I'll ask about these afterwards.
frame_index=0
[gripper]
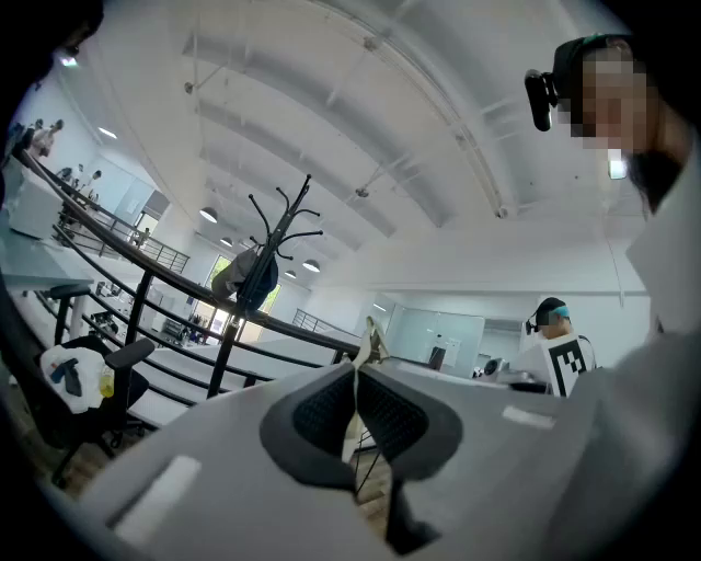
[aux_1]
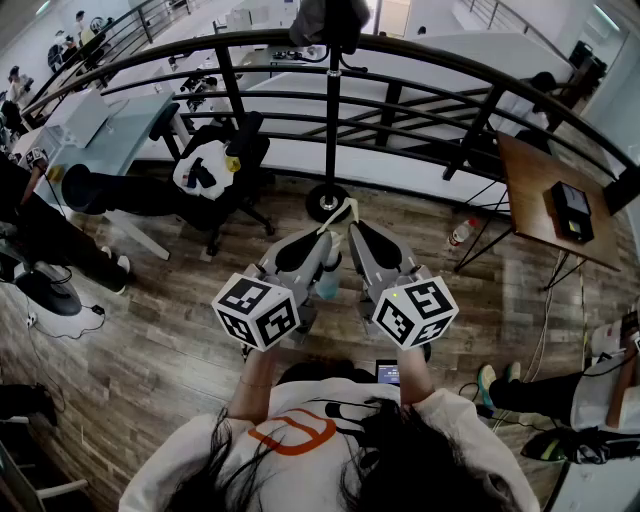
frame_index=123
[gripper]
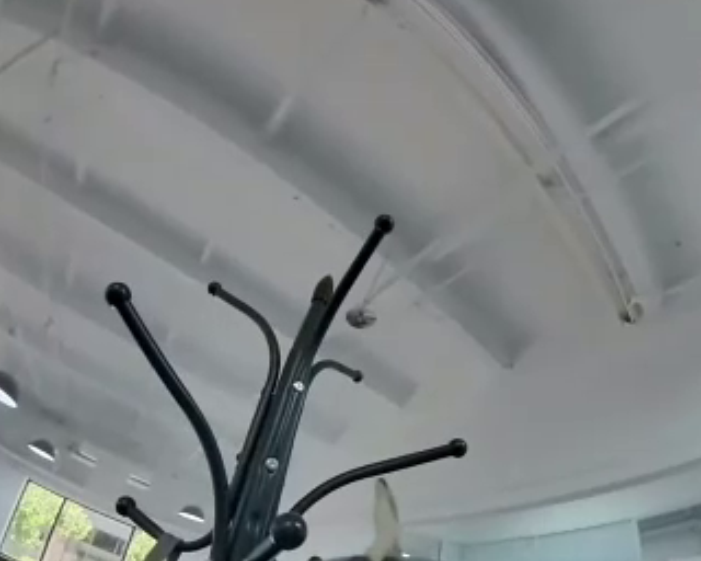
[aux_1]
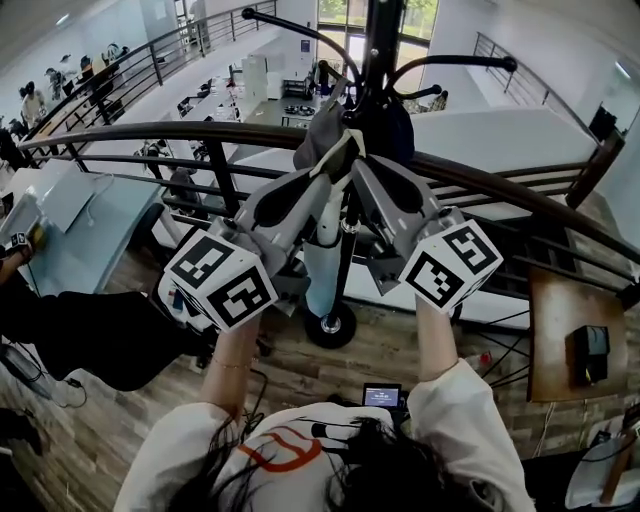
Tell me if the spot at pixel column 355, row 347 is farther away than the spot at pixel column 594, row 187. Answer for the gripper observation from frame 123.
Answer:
yes
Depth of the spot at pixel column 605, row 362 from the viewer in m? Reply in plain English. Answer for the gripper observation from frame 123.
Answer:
Somewhere near 2.26 m.
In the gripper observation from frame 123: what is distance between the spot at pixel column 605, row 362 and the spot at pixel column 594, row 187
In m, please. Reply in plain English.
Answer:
1.43 m
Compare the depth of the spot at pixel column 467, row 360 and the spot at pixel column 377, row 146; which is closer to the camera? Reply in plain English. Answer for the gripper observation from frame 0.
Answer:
The spot at pixel column 377, row 146, I think.
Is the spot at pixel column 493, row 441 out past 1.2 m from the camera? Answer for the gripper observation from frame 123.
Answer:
yes
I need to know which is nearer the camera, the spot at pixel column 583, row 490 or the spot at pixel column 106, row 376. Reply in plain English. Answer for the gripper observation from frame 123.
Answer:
The spot at pixel column 583, row 490, I think.
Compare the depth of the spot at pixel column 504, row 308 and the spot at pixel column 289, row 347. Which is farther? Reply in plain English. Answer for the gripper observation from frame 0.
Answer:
I think the spot at pixel column 504, row 308.
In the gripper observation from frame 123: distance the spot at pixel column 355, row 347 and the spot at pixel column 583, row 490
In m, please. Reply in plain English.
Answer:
~2.50 m
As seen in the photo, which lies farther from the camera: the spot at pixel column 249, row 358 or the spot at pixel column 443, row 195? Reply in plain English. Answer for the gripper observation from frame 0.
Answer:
The spot at pixel column 443, row 195 lies farther out.
